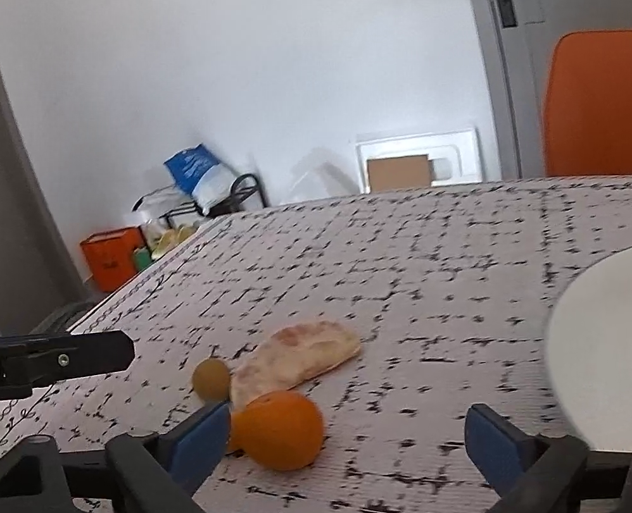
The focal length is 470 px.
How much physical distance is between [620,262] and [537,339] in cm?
6.7

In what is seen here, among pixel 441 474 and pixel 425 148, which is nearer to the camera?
pixel 441 474

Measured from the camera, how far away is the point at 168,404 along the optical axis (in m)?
0.293

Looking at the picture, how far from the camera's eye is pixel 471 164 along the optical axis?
1.651 meters

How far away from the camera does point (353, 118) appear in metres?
1.792

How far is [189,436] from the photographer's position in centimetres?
10.6

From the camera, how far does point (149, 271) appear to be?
1.769 ft

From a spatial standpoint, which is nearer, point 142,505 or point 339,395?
point 142,505

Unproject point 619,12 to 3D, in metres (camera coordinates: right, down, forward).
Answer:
(0.988, -0.848, 1.187)

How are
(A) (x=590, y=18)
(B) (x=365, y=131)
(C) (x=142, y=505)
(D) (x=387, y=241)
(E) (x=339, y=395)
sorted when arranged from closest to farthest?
(C) (x=142, y=505) < (E) (x=339, y=395) < (D) (x=387, y=241) < (A) (x=590, y=18) < (B) (x=365, y=131)

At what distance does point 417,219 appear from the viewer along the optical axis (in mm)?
447

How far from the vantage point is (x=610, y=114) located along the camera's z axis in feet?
1.917

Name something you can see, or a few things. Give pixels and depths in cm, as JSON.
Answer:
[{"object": "yellowish fruit", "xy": [211, 377], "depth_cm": 27.5}, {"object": "white plate", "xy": [618, 296], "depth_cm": 22.0}, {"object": "pomelo segment", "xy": [296, 360], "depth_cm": 28.0}, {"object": "orange", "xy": [284, 429], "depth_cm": 20.3}]

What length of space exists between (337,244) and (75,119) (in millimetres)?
2448

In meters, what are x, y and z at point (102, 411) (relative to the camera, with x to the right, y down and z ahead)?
(-0.156, 0.108, 0.303)

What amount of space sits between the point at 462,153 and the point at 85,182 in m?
2.064

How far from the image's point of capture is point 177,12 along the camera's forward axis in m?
1.840

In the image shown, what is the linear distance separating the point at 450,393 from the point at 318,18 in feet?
5.683
